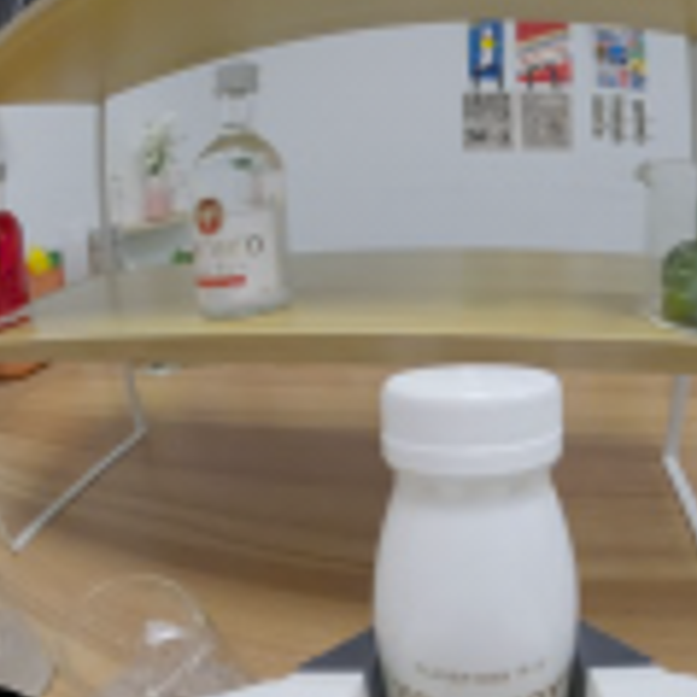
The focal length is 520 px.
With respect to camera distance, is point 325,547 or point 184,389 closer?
point 325,547

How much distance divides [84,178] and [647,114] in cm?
190.5

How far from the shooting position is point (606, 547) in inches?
10.11

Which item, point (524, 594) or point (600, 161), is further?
point (600, 161)

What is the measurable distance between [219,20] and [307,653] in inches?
13.68

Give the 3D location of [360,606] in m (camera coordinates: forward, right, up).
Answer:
(0.247, 0.001, -0.135)

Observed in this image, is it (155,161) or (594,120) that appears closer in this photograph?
(155,161)

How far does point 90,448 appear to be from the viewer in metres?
0.456

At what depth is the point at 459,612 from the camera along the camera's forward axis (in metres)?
0.083

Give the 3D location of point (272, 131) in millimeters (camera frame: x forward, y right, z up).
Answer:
(2015, -356, 905)

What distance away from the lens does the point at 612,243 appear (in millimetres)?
1739

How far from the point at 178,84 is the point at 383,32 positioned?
81.6cm

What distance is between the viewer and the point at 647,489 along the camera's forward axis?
0.303m

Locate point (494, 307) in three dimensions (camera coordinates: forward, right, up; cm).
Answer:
(17.6, 5.1, 1.5)

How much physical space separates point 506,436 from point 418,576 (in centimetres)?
3.2

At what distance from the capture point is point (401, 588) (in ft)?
0.299

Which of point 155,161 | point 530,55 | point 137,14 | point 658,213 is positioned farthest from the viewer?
point 530,55

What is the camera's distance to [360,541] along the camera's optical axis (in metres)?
0.301

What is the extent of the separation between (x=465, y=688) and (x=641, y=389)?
0.469m

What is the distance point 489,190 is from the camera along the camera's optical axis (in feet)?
6.003

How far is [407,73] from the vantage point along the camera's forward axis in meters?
1.783

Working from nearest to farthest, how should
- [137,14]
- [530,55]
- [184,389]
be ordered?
[137,14]
[184,389]
[530,55]

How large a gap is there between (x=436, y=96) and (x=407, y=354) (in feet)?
6.270
